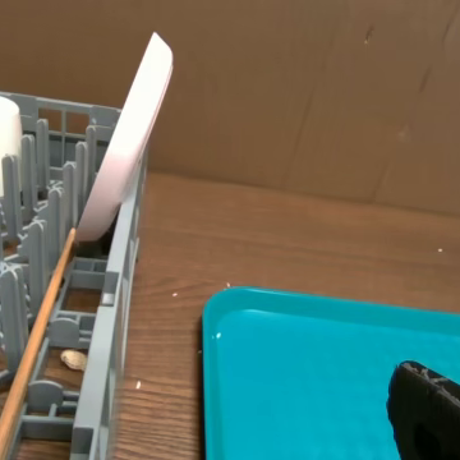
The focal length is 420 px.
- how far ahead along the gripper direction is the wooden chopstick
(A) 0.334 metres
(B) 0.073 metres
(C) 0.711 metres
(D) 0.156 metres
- (B) 0.073 metres
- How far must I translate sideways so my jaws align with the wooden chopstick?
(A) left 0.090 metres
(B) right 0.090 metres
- (A) left 0.090 metres
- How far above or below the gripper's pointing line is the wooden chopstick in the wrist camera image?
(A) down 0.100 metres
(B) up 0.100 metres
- (A) down 0.100 metres
